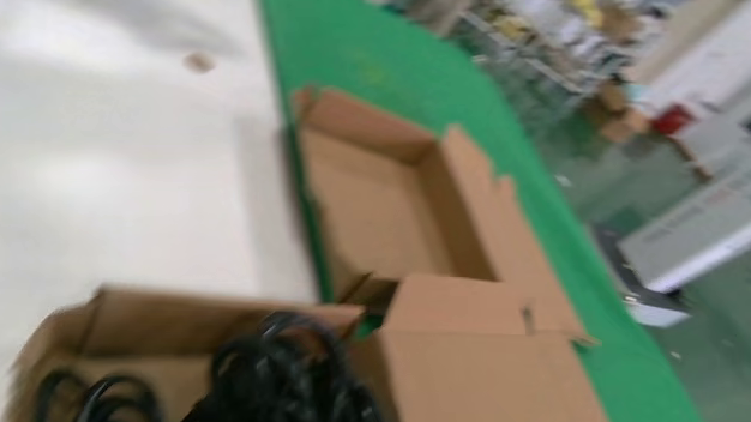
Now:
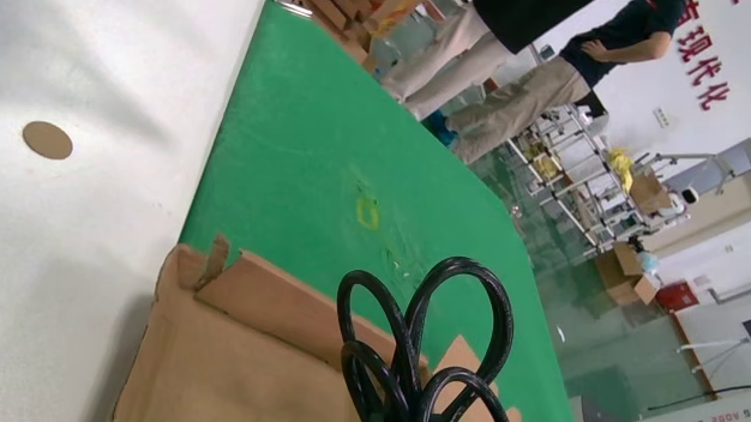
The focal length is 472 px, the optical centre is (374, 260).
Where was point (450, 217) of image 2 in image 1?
[429, 70]
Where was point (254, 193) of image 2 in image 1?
[305, 73]
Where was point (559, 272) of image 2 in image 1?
[551, 129]
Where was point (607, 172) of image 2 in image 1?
[570, 14]
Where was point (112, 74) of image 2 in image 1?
[205, 22]
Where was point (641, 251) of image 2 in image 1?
[622, 83]
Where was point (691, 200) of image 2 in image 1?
[665, 16]
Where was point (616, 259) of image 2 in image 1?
[598, 98]
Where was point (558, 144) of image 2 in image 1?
[512, 2]
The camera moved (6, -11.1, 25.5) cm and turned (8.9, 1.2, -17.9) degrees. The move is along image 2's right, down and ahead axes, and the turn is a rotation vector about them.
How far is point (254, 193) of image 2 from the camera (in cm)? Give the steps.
Same point in image 1: (305, 73)
Lens distortion: small
Corrected for the turn = (305, 73) rotated by (-8.9, -1.2, 17.9) degrees = (346, 139)
Disparity in x = 346 - 254 = 92 px
Pixels from centre = 346 - 374 = -28 px
Depth = (focal length * move right - pixels from centre * move ahead) / disparity = (472 * 6 - (-28) * 25.5) / 92 = (2832 - (-714)) / 92 = 3546 / 92 = 38.5 cm
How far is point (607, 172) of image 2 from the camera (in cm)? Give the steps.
Same point in image 1: (570, 14)
Lens distortion: small
Corrected for the turn = (570, 14) rotated by (-8.9, -1.2, 17.9) degrees = (599, 166)
Disparity in x = 599 - 607 = -8 px, too small to triangulate
Estimated depth: about 407.5 cm
